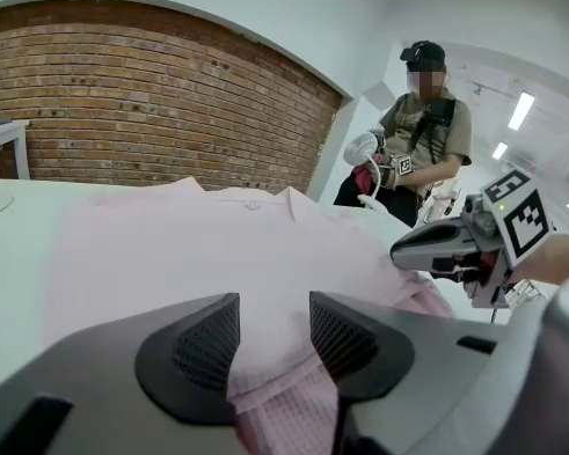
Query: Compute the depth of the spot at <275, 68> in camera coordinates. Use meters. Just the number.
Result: 0.918
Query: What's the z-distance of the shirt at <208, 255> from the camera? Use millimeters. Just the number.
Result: 158
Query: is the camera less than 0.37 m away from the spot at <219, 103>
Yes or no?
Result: No
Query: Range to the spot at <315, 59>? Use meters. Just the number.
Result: 0.890
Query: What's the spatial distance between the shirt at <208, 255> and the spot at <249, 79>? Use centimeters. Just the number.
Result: 123.7
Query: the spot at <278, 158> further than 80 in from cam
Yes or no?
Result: No
